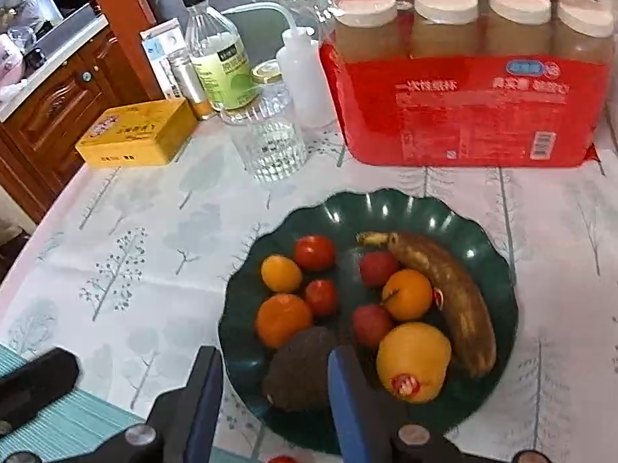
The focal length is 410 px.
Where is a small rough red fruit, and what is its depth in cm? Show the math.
Location: (378, 266)
Edge pixels: (363, 281), (391, 253)
Size in the image = √((391 − 363)² + (281 − 253)²) = 40 px
Real size ≈ 3.3 cm
Depth = focal length × real size ÷ size in the image = 410 × 3.3 ÷ 40 = 33.8 cm
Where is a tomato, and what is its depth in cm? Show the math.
Location: (315, 252)
Edge pixels: (294, 253), (335, 253)
Size in the image = 335 − 294 = 41 px
Real size ≈ 3.6 cm
Depth = focal length × real size ÷ size in the image = 410 × 3.6 ÷ 41 = 36.0 cm
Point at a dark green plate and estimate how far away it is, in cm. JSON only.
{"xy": [345, 216], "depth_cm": 38.5}
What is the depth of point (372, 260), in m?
0.324
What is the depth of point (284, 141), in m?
0.432
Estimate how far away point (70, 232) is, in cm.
53.2
